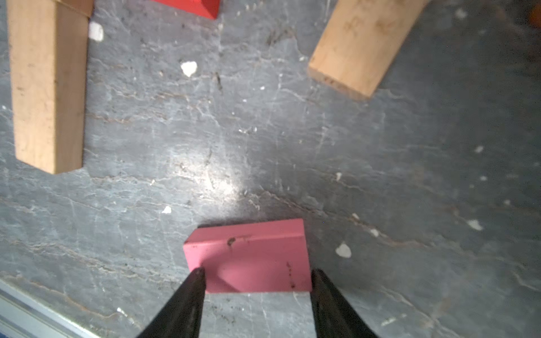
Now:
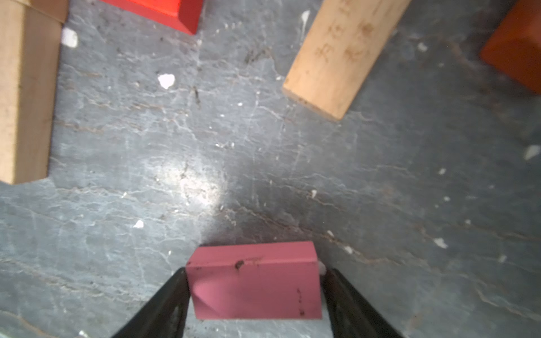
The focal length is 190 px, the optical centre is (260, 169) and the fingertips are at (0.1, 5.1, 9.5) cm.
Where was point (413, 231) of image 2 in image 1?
[444, 212]
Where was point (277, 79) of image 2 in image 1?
[301, 60]
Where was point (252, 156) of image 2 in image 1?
[275, 140]
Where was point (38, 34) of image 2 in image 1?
[68, 29]
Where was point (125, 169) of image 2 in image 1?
[152, 157]
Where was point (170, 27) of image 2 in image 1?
[191, 13]
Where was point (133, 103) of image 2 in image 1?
[158, 92]
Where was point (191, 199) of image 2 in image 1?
[215, 185]
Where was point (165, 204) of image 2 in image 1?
[191, 190]
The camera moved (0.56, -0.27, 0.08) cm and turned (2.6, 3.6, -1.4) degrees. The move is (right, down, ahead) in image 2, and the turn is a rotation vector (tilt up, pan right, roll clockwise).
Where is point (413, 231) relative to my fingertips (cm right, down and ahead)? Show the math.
In image 1: (444, 212)
Lens distortion: small
Without the rotation = (444, 212) rotated by (-2.6, -3.6, 1.4) degrees = (423, 223)
Parallax in x = 423 − 413 = 10 px
Pixels from centre = 423 − 260 = 163 px
Depth = (focal length × move right − pixels from centre × move ahead) ÷ parallax = (190 × 0.56 − 163 × 0.08) ÷ 10 = (106.4 − 13.04) ÷ 10 = 93.36 ÷ 10 = 9.3 cm
Right of the camera ≈ 7.5 cm
Down from the camera ≈ 2.8 cm
From the fingertips = (right, down, depth) − fingertips = (7.5, 2.8, 9.3) − (0.1, 5.1, 9.5) = (7.4, -2.3, -0.2) cm
Between the fingers? no
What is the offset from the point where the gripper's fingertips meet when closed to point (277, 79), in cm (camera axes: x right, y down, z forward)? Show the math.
In image 1: (301, 60)
Lens distortion: small
Without the rotation = (301, 60) rotated by (-2.6, -3.6, 1.4) degrees = (290, 73)
Parallax in x = 290 − 277 = 13 px
Pixels from centre = 290 − 260 = 30 px
Depth = (focal length × move right − pixels from centre × move ahead) ÷ parallax = (190 × 0.56 − 30 × 0.08) ÷ 13 = (106.4 − 2.4) ÷ 13 = 104 ÷ 13 = 8.0 cm
Right of the camera ≈ 0.7 cm
Down from the camera ≈ -3.5 cm
From the fingertips = (right, down, depth) − fingertips = (0.7, -3.5, 8.0) − (0.1, 5.1, 9.5) = (0.6, -8.6, -1.5) cm
Between the fingers? no
